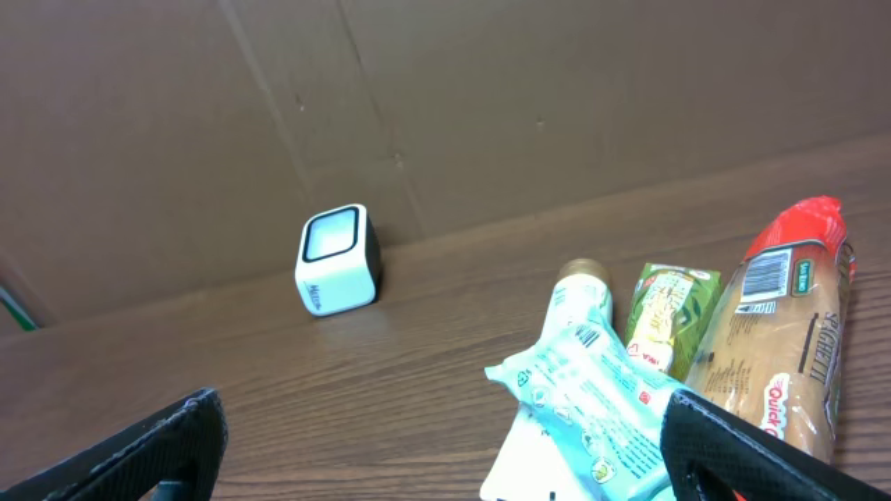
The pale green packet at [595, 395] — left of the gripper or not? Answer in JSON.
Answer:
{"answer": false}
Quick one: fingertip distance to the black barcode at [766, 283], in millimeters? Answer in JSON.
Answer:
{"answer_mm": 289}
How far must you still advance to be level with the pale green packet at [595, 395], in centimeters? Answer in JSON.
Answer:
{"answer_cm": 11.3}
